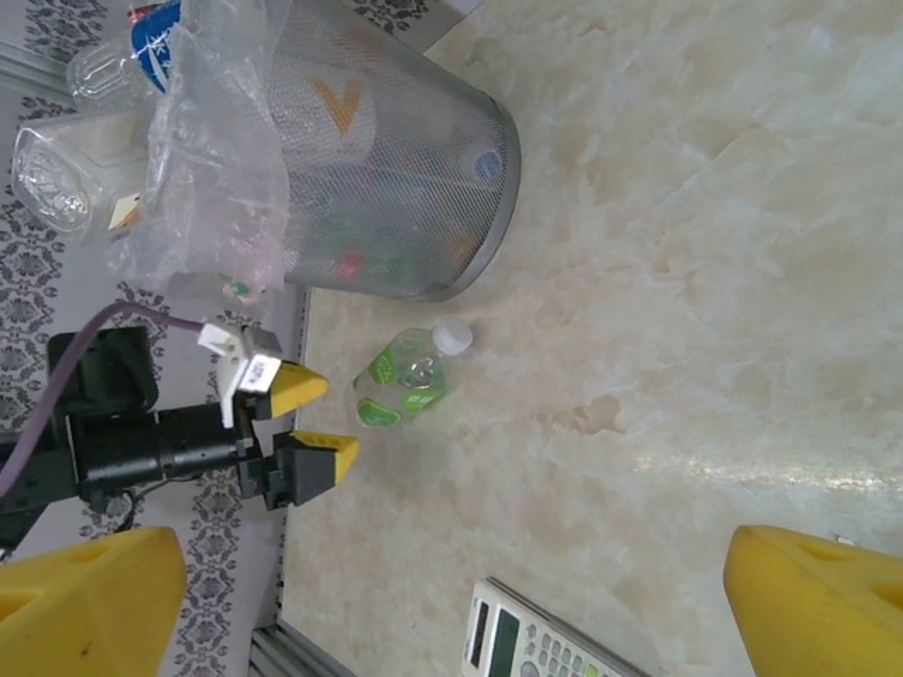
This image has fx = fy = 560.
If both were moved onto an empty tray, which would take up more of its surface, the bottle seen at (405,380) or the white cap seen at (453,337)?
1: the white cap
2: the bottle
2

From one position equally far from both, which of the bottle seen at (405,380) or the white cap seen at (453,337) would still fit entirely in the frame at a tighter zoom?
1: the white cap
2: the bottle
1

